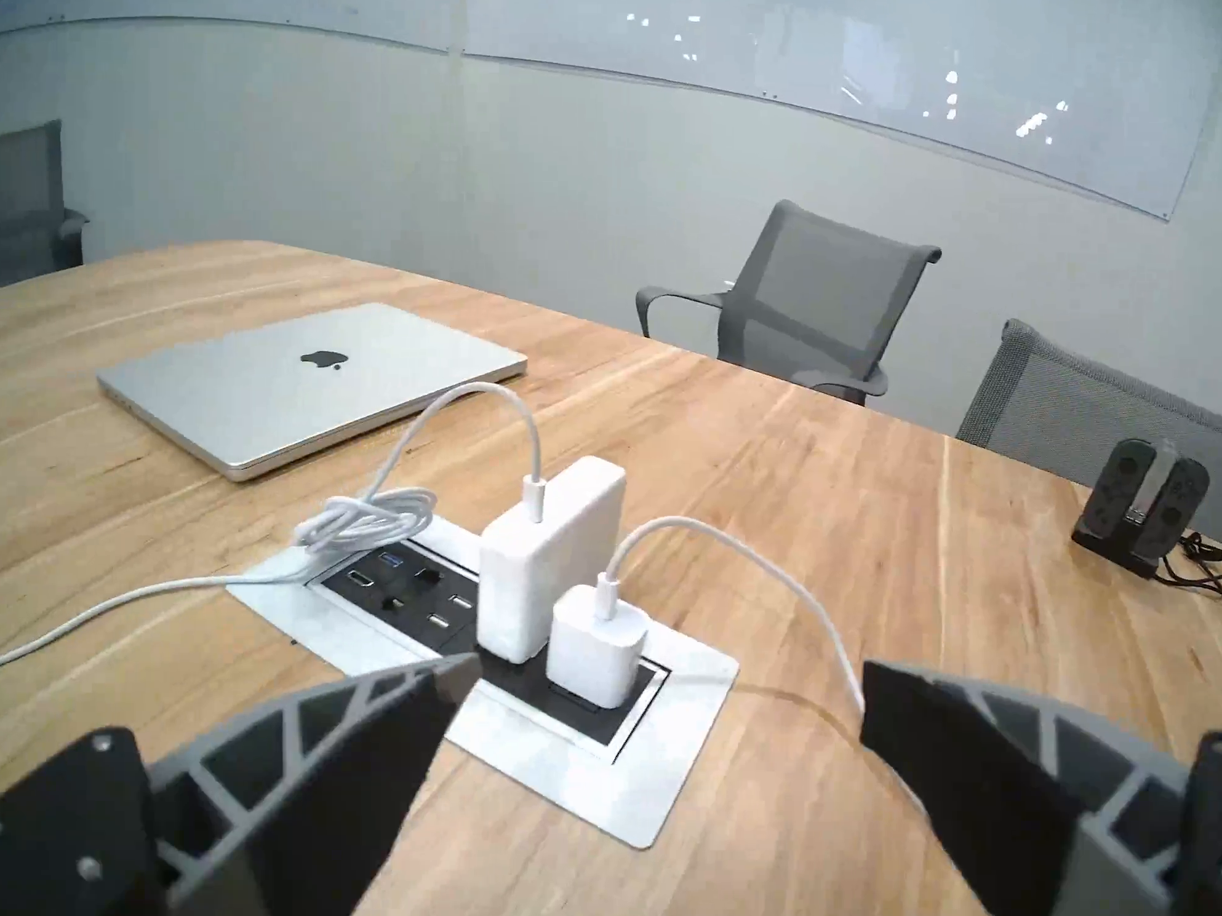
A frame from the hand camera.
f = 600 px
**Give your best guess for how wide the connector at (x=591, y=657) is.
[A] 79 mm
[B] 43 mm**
[B]

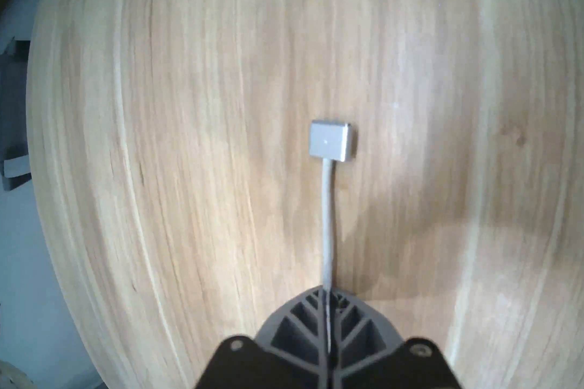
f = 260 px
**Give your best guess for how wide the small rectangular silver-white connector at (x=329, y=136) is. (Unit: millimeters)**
17 mm

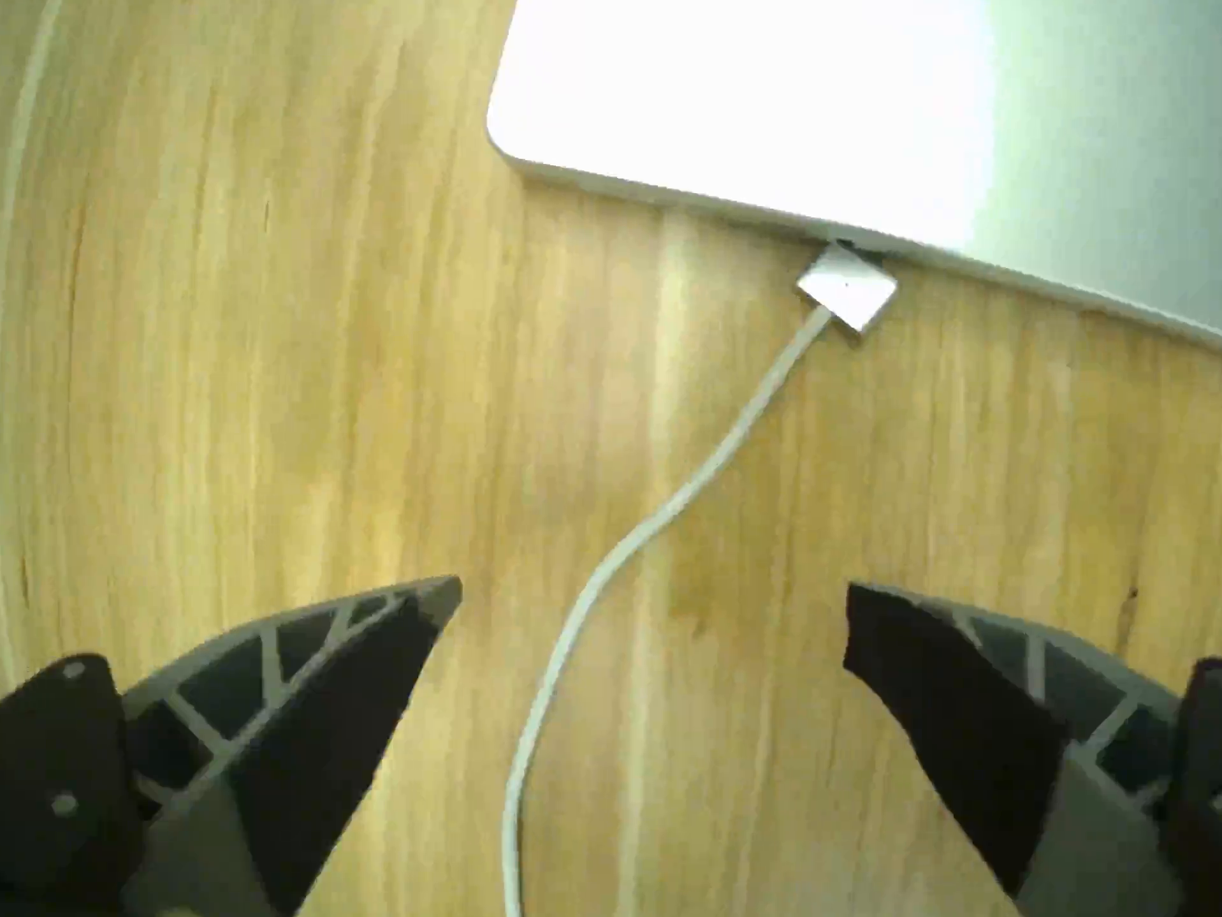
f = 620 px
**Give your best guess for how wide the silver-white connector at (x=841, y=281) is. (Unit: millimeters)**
16 mm

